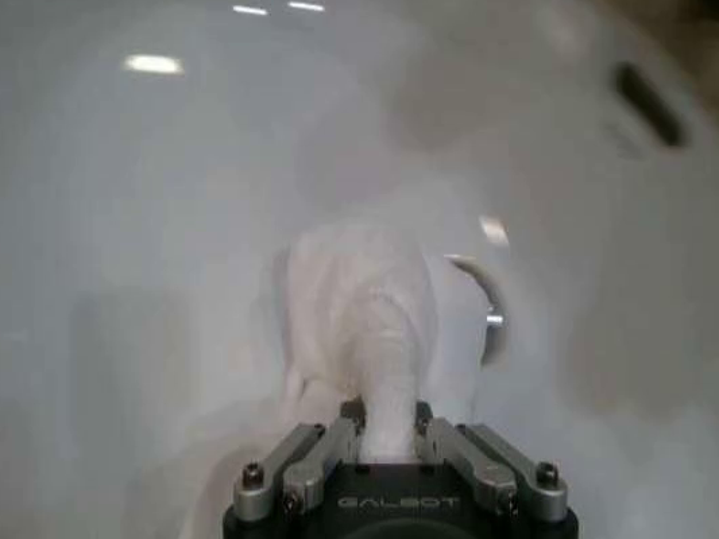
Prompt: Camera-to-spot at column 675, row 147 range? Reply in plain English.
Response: Estimated at 10in.

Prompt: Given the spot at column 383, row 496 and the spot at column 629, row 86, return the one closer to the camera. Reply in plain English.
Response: Closer: the spot at column 383, row 496

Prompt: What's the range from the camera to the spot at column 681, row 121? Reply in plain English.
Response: Roughly 9in from the viewpoint.

